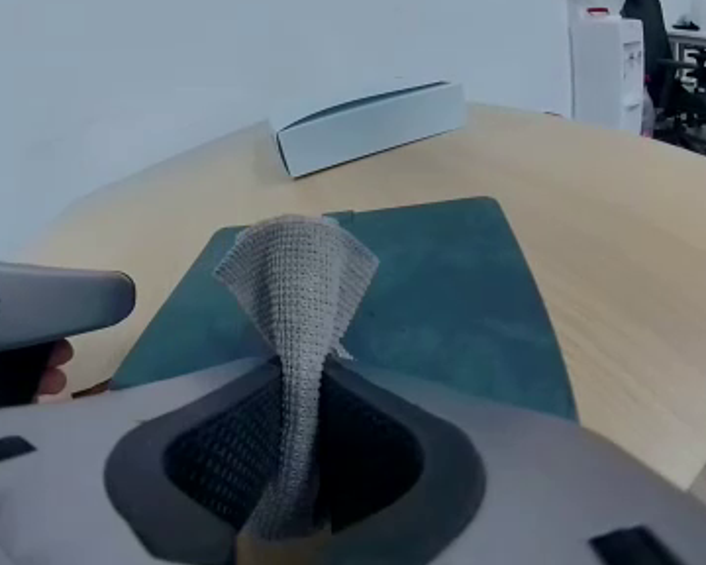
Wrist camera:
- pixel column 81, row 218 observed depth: 49.4 cm.
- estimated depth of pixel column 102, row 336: 18.5 cm.
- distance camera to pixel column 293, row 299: 10.1 cm.
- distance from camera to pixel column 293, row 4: 65.9 cm.
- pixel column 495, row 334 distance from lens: 11.9 cm.
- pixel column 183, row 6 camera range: 55.0 cm.
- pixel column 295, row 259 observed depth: 10.3 cm.
